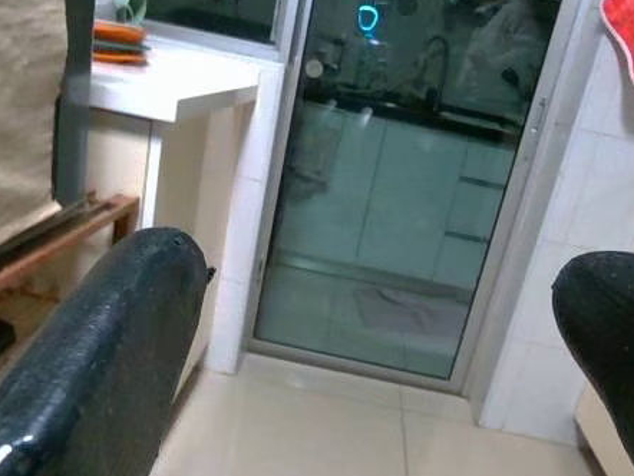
checking depth order, pixel column 180, row 191 or pixel column 562, row 304 nearer the camera?
Pixel column 562, row 304.
Given pixel column 99, row 354 and pixel column 267, row 139, return the one closer to the camera.
Pixel column 99, row 354.
I'm trying to tell which is farther from the camera, pixel column 560, row 156 or pixel column 147, row 76.
Pixel column 560, row 156.
Next, the distance between pixel column 99, row 354 and pixel column 180, row 191.
97.3 centimetres.
Depth to pixel column 522, row 138, please.
123.6 centimetres.
What's the straight distance from pixel column 267, row 139 over to pixel column 560, row 156?
61.2 centimetres.
